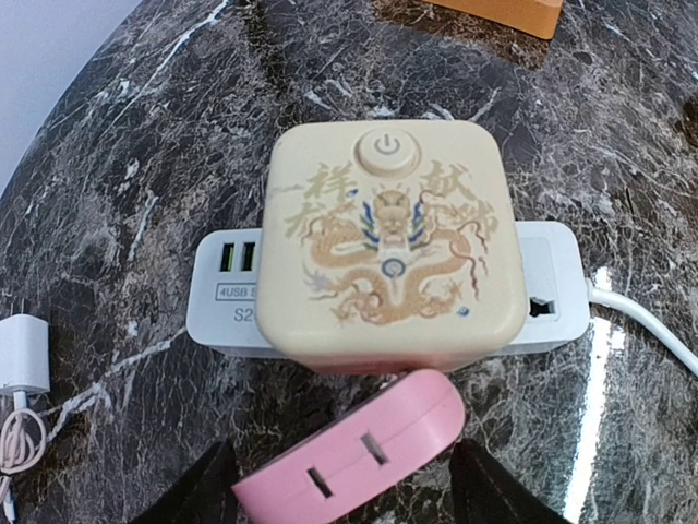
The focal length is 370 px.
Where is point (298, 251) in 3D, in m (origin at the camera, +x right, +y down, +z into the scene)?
(-0.008, -0.002, 0.075)

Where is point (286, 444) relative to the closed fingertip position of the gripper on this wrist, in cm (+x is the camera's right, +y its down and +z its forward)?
(-2.5, 2.3, 5.4)

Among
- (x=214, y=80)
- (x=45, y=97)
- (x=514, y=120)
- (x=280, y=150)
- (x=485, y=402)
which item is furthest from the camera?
(x=45, y=97)

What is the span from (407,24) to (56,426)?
35.4cm

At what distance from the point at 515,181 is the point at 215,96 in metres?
0.198

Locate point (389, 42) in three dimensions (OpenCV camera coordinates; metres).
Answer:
(0.035, -0.155, 0.230)

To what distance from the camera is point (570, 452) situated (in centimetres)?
12.7

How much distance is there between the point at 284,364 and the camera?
159 millimetres

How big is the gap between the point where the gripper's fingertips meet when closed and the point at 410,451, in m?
0.036

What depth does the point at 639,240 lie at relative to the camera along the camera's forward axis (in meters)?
0.156

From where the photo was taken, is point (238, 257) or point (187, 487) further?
point (238, 257)

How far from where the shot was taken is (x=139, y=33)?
29.5cm

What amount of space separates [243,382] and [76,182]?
19.8 centimetres

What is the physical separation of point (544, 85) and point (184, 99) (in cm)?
24.7

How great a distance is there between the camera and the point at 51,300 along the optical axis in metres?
0.189

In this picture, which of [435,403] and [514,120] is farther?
[514,120]

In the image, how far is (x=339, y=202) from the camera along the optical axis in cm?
7.7

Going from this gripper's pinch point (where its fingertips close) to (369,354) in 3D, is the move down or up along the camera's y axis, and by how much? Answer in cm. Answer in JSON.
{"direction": "up", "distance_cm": 3.7}

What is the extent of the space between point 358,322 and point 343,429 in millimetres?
21

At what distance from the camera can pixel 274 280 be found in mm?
74

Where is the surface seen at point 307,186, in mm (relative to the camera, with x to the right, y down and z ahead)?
(-7, -17, 80)

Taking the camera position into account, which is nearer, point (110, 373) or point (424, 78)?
point (110, 373)

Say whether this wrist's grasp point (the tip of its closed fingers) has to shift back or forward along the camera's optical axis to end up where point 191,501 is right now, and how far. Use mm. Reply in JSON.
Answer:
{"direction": "back", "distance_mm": 31}

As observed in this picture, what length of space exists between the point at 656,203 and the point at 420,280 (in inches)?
7.67

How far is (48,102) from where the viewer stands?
10.95 inches

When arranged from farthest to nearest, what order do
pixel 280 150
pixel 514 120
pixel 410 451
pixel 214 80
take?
pixel 214 80, pixel 514 120, pixel 280 150, pixel 410 451

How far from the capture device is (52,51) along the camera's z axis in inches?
10.69
